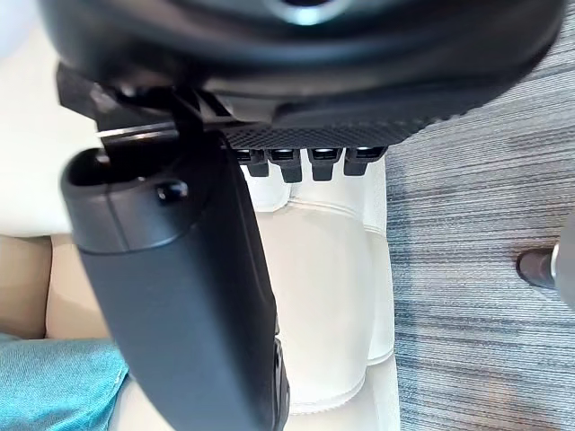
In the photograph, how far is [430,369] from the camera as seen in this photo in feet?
1.814

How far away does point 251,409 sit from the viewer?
6.9 cm

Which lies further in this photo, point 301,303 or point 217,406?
point 301,303

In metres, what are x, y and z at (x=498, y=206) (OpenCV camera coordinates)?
(0.394, -0.025, 0.525)

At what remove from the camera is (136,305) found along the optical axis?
5.3cm

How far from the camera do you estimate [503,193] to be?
1.716ft

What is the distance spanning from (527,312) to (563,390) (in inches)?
5.44

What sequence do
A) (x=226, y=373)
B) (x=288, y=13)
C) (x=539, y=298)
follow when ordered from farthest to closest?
(x=539, y=298), (x=226, y=373), (x=288, y=13)

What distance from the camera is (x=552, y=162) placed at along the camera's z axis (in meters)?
0.492

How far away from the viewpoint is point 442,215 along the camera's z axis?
56.9 cm

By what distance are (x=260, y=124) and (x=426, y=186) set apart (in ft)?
1.984

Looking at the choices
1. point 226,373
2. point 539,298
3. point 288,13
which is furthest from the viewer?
point 539,298

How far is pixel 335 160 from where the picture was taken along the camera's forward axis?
10.7 centimetres

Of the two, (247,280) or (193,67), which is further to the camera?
(247,280)

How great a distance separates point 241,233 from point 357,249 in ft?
0.989

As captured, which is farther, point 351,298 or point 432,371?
point 432,371

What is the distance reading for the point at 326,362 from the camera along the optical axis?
0.957 ft

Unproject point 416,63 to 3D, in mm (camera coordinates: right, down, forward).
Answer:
(20, -25, 44)

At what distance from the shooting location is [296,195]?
0.301 m

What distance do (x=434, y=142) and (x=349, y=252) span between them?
406mm

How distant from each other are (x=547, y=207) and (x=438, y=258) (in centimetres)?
20.3

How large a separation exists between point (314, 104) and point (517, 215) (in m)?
0.619

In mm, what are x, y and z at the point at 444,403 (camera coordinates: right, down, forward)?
(297, 364, 536)
